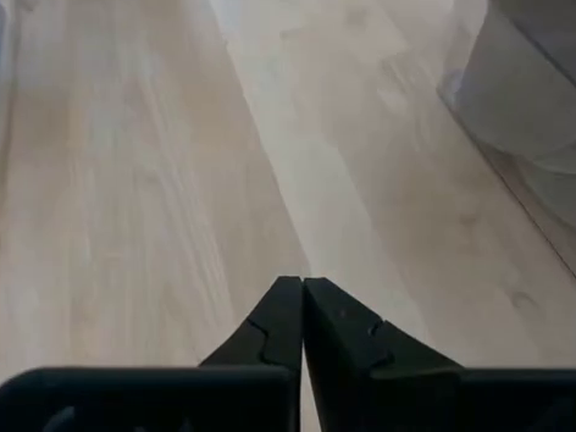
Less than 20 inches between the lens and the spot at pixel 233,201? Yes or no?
Yes.

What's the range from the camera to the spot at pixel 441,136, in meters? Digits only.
0.279

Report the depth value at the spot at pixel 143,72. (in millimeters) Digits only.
334

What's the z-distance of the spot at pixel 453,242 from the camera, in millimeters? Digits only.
238

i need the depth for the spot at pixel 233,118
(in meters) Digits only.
0.299

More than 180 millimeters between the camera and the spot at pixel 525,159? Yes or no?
Yes.

